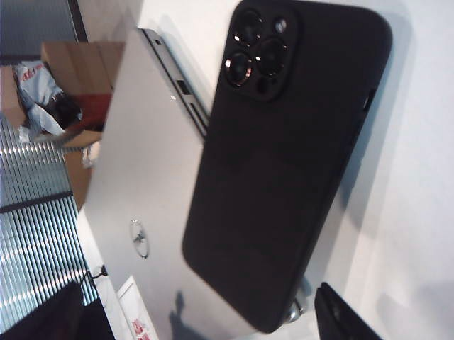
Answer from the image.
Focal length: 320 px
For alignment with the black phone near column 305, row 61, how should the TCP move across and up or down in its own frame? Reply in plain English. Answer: To line the gripper up with the black phone near column 305, row 61 in its own frame, it should move 40mm to the right and 48mm up.
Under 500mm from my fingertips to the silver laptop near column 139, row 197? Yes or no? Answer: Yes.
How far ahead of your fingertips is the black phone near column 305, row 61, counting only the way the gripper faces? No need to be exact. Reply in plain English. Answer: To be level with the black phone near column 305, row 61, the gripper must still advance 84mm.
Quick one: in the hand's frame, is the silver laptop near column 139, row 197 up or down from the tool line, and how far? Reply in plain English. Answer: The TCP, moving up or down in the gripper's own frame to center on the silver laptop near column 139, row 197, needs to go 96mm down.
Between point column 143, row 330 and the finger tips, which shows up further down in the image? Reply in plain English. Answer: In the image, point column 143, row 330 appears further down.
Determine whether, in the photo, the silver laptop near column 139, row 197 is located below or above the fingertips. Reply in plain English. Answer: In the photo, the silver laptop near column 139, row 197 is above the fingertips.
